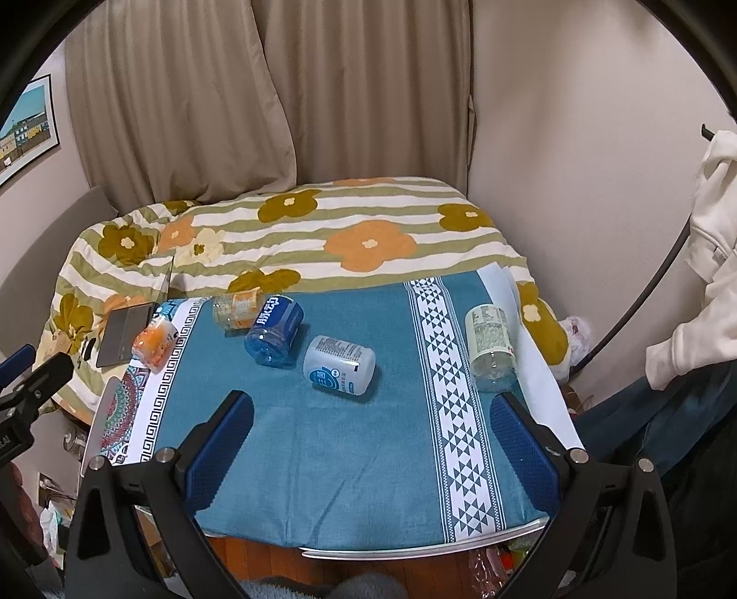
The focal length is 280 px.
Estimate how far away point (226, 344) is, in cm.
42.1
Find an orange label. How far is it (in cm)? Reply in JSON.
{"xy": [248, 302], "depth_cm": 40.5}
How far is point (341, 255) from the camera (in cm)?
87.8
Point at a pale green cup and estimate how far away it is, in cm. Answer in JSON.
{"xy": [491, 348], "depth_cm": 32.9}
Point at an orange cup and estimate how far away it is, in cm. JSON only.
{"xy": [155, 343], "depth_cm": 37.0}
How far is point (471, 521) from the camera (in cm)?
23.6
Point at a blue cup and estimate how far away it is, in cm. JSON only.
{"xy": [273, 330], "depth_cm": 36.2}
